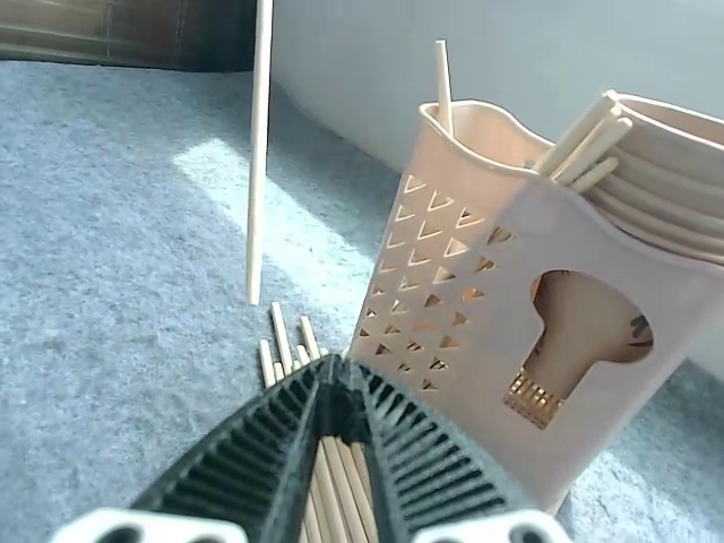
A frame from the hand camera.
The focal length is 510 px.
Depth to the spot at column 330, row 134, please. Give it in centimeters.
About 64.4 cm.

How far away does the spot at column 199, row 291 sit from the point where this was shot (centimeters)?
Approximately 32.5 cm.

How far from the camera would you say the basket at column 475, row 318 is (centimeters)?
Somewhere near 23.3 cm.

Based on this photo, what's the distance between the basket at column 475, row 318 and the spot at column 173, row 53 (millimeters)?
Close to 624 mm.

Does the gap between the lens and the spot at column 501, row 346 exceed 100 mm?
yes

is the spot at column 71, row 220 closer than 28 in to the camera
yes

